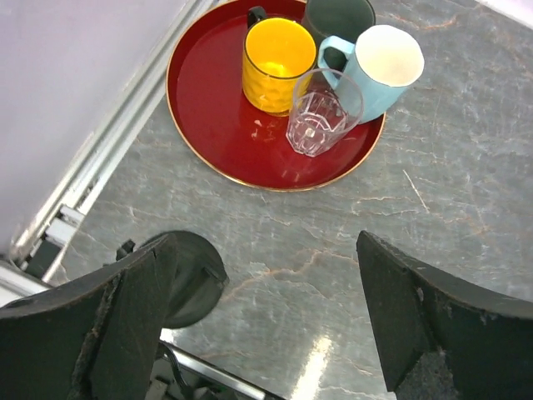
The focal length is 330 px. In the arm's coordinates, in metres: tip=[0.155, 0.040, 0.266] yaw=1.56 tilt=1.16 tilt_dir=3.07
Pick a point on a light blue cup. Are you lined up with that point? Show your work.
Light blue cup: at (386, 58)
Where the gripper would land if it went straight down: (239, 275)
Error right in the picture: about 0.154 m
Error up in the picture: about 0.231 m
Picture right, in the arm's axes = (cos(yaw), sin(yaw)) = (cos(1.56), sin(1.56)) = (0.011, 1.000)
Picture up, in the arm's axes = (-sin(yaw), cos(yaw)) = (-1.000, 0.011)
Move = error right * picture right + error up * picture up = 0.154 * (0.011, 1.000) + 0.231 * (-1.000, 0.011) = (-0.229, 0.157) m
Target = tip + move = (0.155, 0.040) + (-0.229, 0.157) = (-0.074, 0.197) m
Length of the move = sqrt((-0.229)^2 + 0.157^2) = 0.278 m
Lined up (within 0.02 m)? 0.278 >= 0.02, so no
